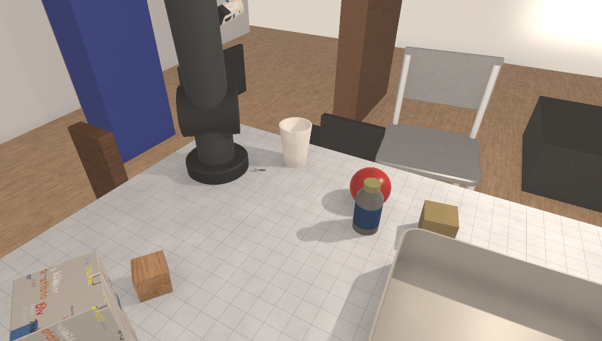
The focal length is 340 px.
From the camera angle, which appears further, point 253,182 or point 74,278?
point 253,182

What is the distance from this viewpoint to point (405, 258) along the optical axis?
59.2cm

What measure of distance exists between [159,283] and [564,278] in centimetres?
58.8

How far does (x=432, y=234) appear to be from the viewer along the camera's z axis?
547mm

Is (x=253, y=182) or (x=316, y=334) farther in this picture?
(x=253, y=182)

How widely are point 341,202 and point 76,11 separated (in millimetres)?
1838

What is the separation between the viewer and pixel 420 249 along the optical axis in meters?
0.573

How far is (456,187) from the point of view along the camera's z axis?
2.526 feet

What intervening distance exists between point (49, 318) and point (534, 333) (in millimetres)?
585

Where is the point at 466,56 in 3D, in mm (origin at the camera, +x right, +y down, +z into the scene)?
(732, -506, 1525)

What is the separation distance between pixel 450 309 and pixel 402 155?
1.100 meters

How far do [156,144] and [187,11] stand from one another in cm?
211.9

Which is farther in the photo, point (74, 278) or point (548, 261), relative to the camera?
point (548, 261)

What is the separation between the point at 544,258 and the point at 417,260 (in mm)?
228

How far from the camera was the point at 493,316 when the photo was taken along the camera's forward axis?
0.508m

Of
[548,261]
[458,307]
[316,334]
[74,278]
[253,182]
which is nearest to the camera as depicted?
[74,278]

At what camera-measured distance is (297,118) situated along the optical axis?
81.8 cm

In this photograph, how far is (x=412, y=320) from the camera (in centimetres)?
50.1

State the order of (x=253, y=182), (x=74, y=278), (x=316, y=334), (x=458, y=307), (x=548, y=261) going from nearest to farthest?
(x=74, y=278) → (x=316, y=334) → (x=458, y=307) → (x=548, y=261) → (x=253, y=182)

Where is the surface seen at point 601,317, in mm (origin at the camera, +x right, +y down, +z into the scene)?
(429, 209, 490)

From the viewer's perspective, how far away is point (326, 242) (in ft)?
2.059

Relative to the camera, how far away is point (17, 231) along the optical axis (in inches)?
69.22

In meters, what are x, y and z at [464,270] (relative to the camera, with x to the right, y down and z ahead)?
(0.265, 0.161, 0.556)
